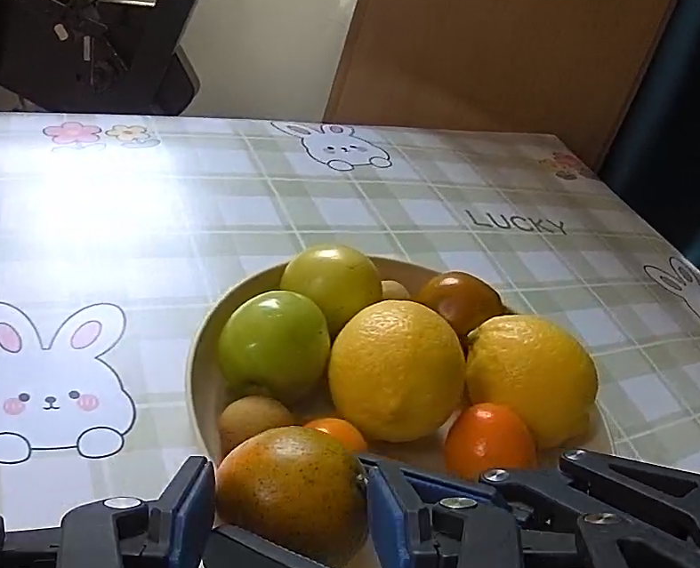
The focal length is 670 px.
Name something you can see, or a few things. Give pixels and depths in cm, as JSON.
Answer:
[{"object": "bowl", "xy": [205, 357], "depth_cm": 26.7}, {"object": "orange-green fruit", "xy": [293, 500], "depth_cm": 14.2}]

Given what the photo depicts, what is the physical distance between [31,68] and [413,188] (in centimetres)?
88.0

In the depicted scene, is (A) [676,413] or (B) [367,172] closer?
(A) [676,413]

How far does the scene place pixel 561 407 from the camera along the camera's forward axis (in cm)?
27.6

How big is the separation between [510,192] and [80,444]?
0.400 metres

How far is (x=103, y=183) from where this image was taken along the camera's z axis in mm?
386

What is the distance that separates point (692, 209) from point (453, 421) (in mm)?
492

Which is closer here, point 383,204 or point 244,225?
point 244,225

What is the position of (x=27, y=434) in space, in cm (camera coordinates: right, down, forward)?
(-12.7, 5.9, 23.6)

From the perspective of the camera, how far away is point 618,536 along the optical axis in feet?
0.289

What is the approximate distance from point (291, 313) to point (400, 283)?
9.5 cm

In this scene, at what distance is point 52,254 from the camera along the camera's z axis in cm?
32.2

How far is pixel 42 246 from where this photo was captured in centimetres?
32.5

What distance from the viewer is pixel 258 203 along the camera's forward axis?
1.355 feet

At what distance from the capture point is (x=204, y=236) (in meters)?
0.372

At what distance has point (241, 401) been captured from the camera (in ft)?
0.824

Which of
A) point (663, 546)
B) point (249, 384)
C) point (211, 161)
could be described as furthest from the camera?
point (211, 161)

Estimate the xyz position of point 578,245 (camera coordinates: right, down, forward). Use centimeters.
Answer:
(17.6, -3.0, 49.2)
